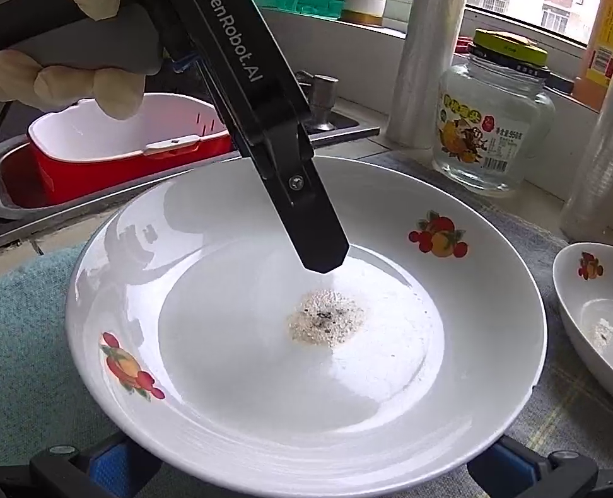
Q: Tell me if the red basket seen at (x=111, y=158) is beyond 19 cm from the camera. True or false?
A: true
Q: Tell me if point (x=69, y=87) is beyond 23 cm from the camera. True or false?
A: false
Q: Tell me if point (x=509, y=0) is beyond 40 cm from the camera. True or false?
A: true
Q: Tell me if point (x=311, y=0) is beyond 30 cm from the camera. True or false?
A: true
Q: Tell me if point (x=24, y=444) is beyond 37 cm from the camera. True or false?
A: false
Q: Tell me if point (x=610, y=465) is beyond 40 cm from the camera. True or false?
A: false
